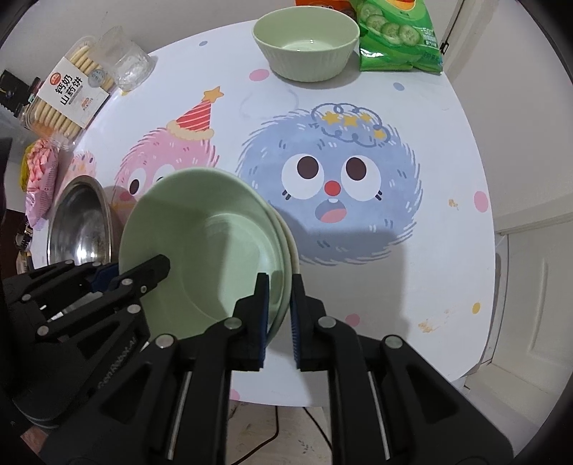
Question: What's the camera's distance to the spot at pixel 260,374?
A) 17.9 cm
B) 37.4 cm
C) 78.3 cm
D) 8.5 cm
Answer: A

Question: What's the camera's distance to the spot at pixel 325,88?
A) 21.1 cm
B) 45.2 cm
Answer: A

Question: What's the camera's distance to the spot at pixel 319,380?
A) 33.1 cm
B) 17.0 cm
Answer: B

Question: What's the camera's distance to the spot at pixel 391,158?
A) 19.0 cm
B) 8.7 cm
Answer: A

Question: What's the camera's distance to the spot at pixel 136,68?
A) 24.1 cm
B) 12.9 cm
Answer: A

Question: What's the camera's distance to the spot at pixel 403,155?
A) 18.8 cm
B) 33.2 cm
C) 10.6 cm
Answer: A

